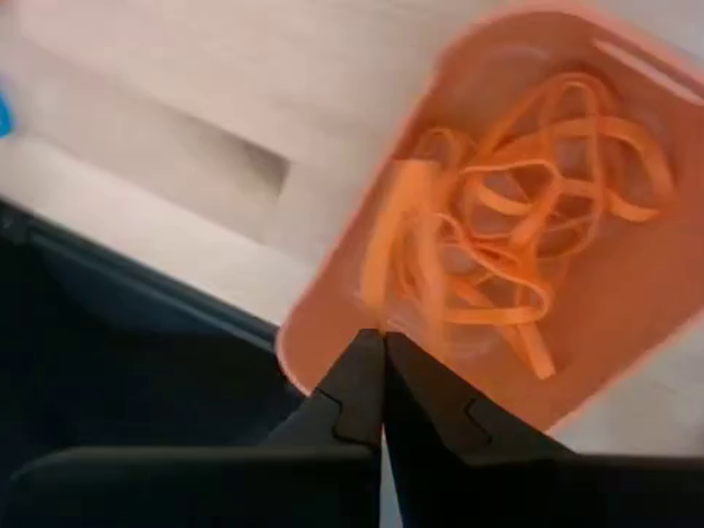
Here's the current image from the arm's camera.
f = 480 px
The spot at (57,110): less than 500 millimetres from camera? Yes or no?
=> yes
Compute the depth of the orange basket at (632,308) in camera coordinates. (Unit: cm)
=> 15.6
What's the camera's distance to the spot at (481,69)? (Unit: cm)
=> 16.2
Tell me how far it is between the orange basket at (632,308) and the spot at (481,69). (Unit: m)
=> 0.094
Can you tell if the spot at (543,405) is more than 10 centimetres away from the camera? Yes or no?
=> yes
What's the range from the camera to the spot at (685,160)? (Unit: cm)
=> 15.4
